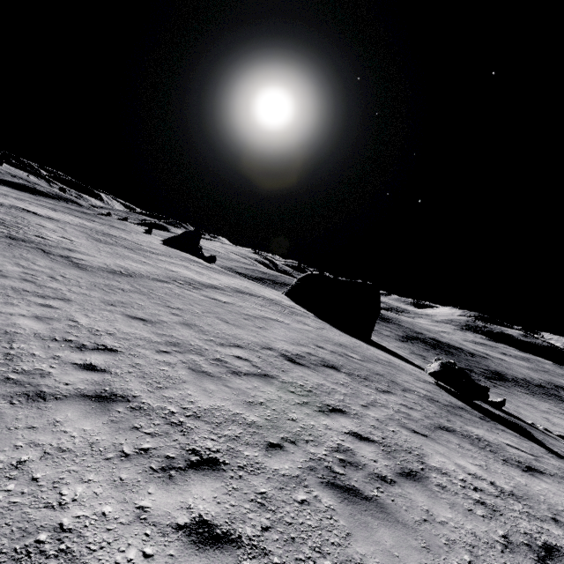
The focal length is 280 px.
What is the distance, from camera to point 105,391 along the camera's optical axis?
16.5 ft

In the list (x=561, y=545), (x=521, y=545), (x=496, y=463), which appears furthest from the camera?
(x=496, y=463)

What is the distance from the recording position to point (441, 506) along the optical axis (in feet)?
15.7

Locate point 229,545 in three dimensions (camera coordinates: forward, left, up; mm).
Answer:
(3018, 561, -2815)

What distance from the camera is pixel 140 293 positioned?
43.4 ft

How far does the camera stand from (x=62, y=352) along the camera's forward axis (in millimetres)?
5945

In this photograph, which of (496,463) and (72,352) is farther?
(496,463)

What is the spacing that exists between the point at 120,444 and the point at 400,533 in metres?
4.09

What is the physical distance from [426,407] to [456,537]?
650 cm

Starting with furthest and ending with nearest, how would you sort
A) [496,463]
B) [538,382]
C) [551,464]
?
[538,382] > [551,464] > [496,463]

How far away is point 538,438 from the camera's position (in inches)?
462

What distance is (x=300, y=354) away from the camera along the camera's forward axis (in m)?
11.5

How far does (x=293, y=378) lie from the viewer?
27.9ft

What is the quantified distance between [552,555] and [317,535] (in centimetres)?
416

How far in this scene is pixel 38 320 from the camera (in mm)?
7133

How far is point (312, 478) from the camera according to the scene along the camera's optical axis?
445 cm

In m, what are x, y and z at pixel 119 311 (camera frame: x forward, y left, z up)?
(9.77, 5.63, -1.02)

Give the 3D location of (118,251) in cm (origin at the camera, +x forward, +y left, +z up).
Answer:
(2512, 1456, 271)

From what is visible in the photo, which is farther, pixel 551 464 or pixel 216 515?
pixel 551 464

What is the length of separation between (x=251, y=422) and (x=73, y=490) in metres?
2.96

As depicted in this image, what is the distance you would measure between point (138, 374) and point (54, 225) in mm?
32073

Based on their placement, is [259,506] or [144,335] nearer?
[259,506]

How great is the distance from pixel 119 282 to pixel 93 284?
1770 mm
